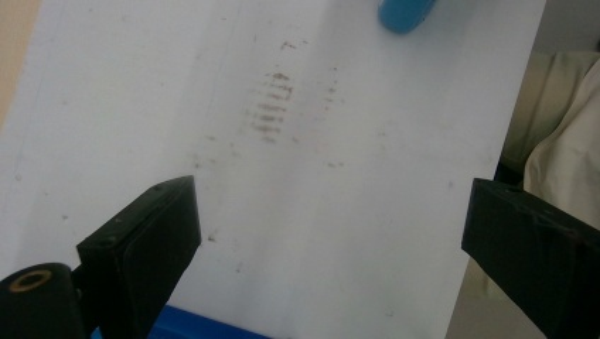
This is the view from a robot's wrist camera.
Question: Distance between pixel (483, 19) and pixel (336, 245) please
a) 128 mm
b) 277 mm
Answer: b

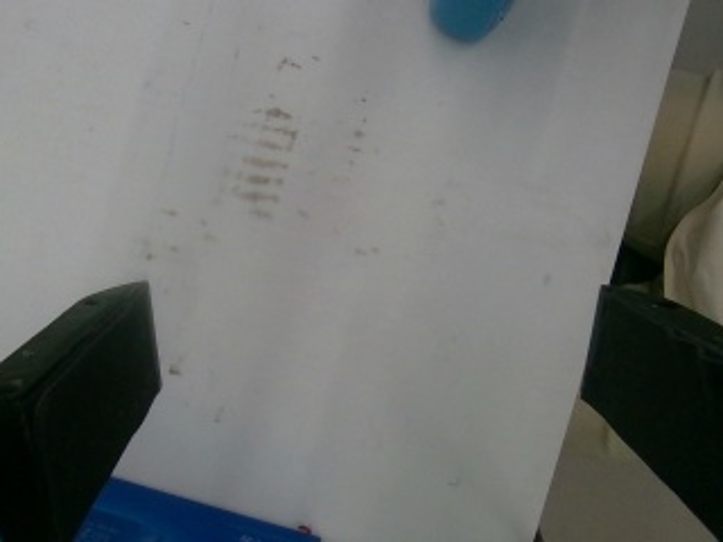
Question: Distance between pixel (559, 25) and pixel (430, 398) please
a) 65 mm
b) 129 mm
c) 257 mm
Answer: c

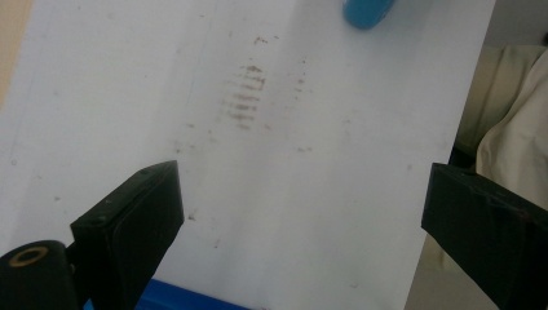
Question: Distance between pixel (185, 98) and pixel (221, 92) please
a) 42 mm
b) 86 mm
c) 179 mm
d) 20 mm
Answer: a

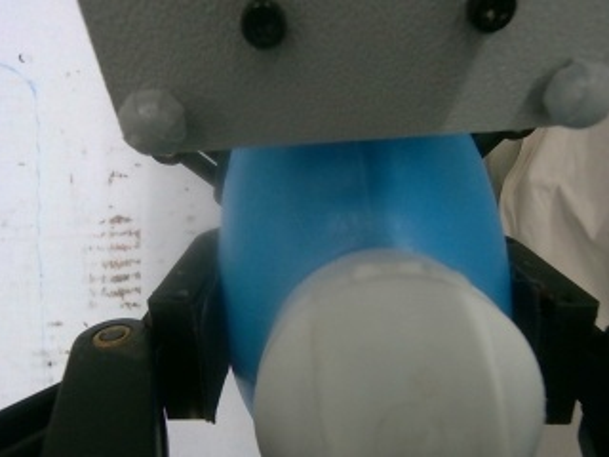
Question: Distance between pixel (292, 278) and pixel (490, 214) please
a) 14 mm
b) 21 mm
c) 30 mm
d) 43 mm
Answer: d

